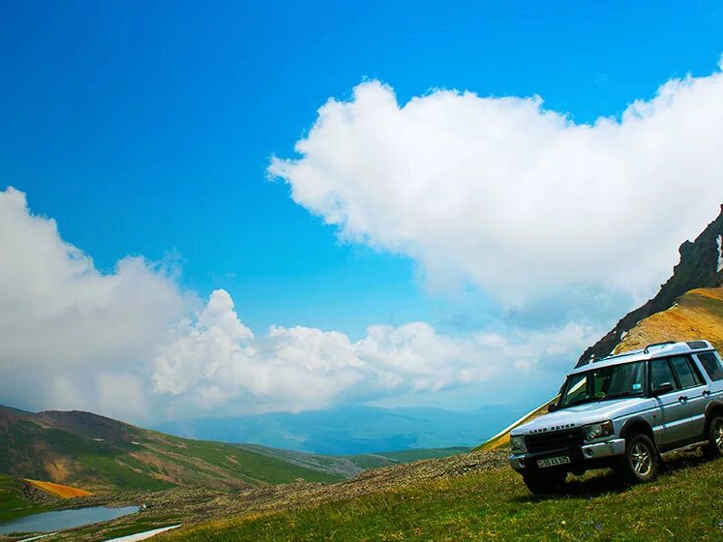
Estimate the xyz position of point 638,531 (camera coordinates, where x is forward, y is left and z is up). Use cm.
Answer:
(1305, -570, -541)

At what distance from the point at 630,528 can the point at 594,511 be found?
2.31 meters

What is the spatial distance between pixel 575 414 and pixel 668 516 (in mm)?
4807

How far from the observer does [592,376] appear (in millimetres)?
20922

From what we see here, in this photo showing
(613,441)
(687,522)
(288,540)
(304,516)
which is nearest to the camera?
(687,522)

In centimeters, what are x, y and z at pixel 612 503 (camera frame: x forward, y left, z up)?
(1619, -640, -599)

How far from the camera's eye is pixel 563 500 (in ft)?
58.5

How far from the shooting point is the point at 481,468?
38.4 metres

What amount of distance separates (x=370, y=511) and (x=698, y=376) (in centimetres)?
1236

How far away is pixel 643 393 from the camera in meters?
19.3

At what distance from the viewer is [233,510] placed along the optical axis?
228ft

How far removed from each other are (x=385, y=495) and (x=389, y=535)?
10972 mm

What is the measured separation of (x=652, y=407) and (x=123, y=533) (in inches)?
2515

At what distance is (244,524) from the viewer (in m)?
27.6

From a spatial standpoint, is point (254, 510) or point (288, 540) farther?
point (254, 510)

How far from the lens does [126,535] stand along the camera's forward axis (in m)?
64.3

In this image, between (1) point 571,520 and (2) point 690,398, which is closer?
(1) point 571,520

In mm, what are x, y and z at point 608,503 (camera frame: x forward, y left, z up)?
(16278, -6336, -6026)

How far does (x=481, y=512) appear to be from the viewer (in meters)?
18.6

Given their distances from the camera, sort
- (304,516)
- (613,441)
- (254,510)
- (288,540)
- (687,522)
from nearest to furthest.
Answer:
(687,522)
(613,441)
(288,540)
(304,516)
(254,510)

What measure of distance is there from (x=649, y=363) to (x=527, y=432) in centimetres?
488

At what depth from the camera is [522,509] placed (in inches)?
700

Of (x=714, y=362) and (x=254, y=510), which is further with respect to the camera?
(x=254, y=510)
